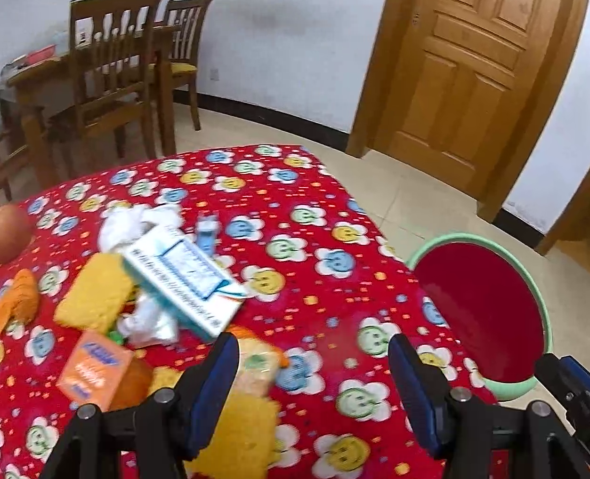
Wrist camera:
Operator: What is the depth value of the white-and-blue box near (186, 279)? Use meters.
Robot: roughly 0.194 m
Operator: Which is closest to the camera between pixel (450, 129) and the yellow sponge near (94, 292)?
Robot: the yellow sponge near (94, 292)
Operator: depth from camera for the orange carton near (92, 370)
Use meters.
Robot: roughly 0.128 m
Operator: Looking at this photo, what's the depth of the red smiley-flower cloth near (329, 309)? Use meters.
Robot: roughly 0.231 m
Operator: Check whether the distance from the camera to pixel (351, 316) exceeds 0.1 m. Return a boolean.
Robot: true
